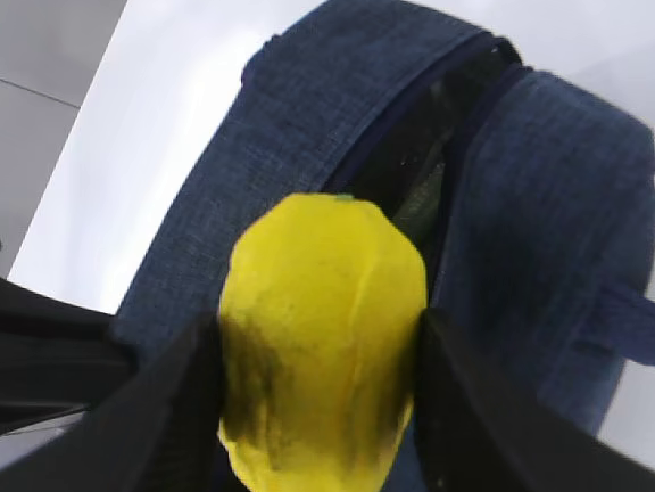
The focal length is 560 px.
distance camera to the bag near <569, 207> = 14.1 centimetres
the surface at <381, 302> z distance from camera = 10.4 centimetres
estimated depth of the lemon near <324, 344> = 10.2 centimetres
